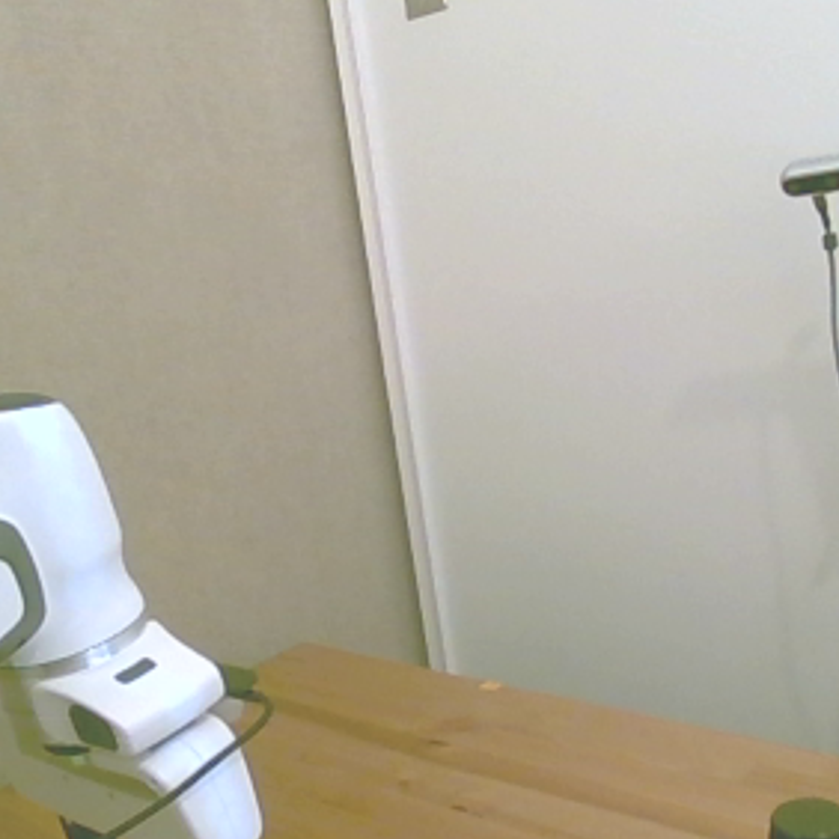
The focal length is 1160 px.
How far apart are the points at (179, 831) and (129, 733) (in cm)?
6.9
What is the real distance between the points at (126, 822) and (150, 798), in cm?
4.0
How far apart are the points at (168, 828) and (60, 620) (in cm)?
12.3
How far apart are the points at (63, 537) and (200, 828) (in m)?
0.161
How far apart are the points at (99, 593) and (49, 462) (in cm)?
7.3
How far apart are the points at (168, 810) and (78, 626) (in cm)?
10.6
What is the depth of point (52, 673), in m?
0.588
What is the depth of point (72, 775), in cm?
65.4
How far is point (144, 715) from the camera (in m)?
0.570
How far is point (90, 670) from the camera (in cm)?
59.3
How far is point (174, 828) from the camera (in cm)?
60.2
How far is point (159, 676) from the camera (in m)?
0.594
